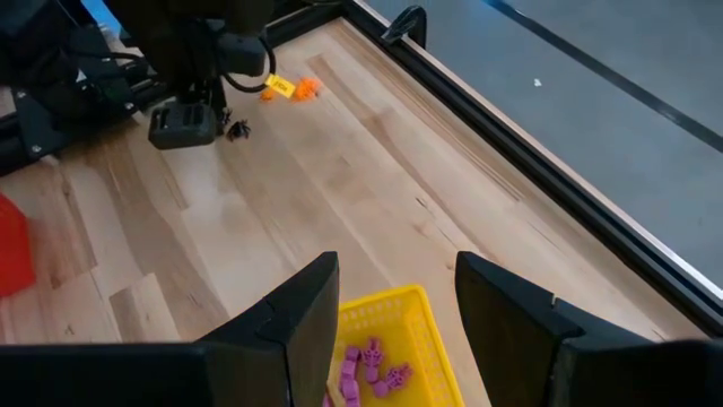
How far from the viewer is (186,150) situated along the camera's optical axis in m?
0.42

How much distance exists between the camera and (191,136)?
33.1cm

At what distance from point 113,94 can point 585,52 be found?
194.0cm

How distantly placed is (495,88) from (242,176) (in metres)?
1.49

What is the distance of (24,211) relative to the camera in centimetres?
39.2

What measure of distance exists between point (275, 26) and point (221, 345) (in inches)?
21.79

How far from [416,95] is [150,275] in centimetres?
34.9

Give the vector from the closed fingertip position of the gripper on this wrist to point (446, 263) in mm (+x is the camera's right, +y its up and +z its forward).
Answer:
(62, -38, 230)

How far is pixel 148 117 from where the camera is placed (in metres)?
0.46

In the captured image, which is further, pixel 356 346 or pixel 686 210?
pixel 686 210

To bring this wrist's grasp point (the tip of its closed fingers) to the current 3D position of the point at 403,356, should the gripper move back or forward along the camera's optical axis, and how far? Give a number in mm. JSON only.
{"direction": "forward", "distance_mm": 187}

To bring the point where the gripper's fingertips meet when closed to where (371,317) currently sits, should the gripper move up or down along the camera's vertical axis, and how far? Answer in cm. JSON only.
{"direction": "down", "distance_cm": 7.2}

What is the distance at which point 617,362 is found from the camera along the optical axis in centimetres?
4.6

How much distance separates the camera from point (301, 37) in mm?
516

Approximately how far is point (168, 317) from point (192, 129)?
17.1cm

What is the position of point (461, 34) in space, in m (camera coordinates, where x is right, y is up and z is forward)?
(0.464, 0.839, 1.815)

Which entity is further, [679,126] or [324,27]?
[679,126]

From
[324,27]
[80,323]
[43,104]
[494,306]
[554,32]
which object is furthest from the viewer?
[554,32]

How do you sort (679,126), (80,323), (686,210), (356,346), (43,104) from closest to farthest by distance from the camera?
(356,346) → (80,323) → (43,104) → (686,210) → (679,126)

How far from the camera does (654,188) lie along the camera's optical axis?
4.400 ft

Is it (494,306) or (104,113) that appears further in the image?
(104,113)

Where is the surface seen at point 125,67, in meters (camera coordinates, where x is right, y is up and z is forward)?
(-0.315, 0.176, 0.470)

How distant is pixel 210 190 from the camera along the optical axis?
15.52 inches

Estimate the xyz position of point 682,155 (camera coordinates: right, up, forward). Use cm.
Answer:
(121.8, 18.3, 140.1)

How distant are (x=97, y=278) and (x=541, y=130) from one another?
1.55 meters

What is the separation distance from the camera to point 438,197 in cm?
37.6

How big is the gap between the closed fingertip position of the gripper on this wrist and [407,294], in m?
0.17
